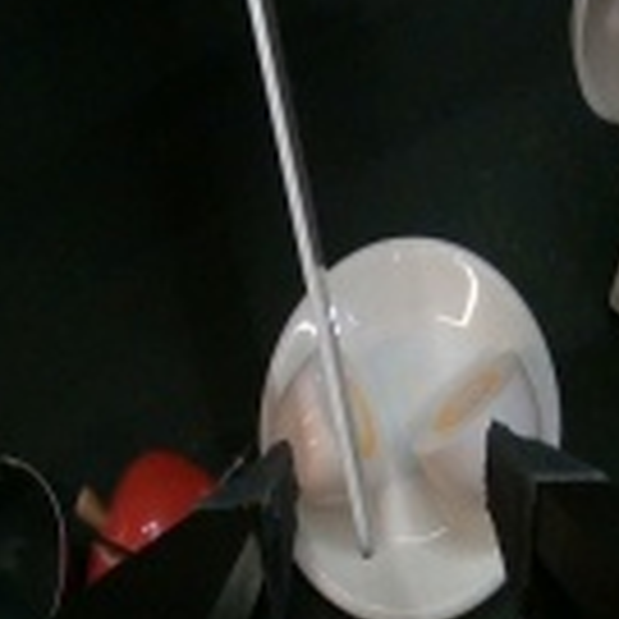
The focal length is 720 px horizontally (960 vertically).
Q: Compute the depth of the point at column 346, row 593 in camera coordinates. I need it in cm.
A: ~22.7 cm
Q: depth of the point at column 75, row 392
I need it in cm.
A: ~28.4 cm
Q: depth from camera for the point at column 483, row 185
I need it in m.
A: ~0.268 m
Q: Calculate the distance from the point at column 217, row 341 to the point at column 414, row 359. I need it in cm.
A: ~7.7 cm
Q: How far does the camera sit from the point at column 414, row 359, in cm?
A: ~24.4 cm
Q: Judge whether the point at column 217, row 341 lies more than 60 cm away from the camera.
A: no
